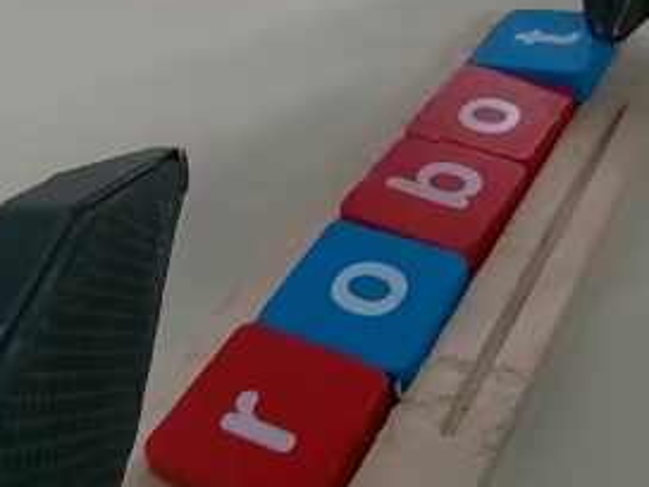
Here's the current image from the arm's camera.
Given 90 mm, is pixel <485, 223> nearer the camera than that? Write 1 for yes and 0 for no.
0

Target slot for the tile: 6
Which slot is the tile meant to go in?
The tile is meant to go in slot 6.

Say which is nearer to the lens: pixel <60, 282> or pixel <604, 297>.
Pixel <60, 282>, I think.

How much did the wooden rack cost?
The photo can't show what the rack cost, so I can't tell.

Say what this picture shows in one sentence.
It shows a row of red and blue letter tiles spelling "robot" on a wooden rack, with dark gripper fingers at the edges.

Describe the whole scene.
Five red and blue letter tiles sit in a row on a pale wooden rack, spelling "robot" in white lowercase letters. The rack rests on a plain light surface. Dark gripper fingers show at the left edge and the top right corner.

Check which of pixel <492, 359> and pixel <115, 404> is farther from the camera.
Pixel <492, 359>.

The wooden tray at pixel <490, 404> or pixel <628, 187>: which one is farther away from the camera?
Pixel <628, 187> sits farther back.

